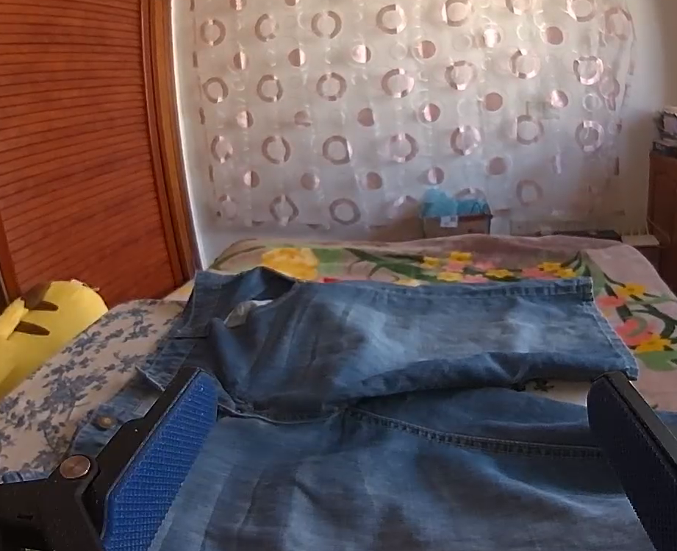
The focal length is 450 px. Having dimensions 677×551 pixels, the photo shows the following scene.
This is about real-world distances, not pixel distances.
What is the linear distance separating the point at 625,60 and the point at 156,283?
7.346ft

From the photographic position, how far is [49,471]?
0.33 m

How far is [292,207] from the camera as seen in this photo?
2.37 meters

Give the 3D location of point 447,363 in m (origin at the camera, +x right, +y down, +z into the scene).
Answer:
(0.090, 0.074, 0.368)

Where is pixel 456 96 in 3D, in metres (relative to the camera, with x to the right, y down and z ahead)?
(0.543, -0.845, 1.976)

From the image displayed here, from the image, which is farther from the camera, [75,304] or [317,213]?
[317,213]

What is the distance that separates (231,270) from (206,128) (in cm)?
118.9

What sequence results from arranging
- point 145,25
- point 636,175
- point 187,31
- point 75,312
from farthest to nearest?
point 187,31
point 636,175
point 145,25
point 75,312

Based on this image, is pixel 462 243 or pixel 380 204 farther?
pixel 380 204

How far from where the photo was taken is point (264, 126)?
2.24m

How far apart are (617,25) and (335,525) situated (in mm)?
2321

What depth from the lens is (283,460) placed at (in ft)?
1.09

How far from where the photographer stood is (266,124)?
223.2 cm

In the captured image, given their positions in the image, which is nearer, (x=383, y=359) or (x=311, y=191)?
(x=383, y=359)

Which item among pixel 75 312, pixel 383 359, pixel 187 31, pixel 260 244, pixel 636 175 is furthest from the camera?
pixel 187 31

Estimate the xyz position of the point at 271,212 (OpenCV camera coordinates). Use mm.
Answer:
(-362, -330, 2404)

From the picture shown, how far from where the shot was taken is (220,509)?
28.1cm

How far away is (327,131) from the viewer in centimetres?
217.4

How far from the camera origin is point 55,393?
44.8cm

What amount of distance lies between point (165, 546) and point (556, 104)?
2.19 metres

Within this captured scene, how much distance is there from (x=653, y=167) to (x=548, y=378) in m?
2.05

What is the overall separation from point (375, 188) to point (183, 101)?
1178 millimetres

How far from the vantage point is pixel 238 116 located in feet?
7.38
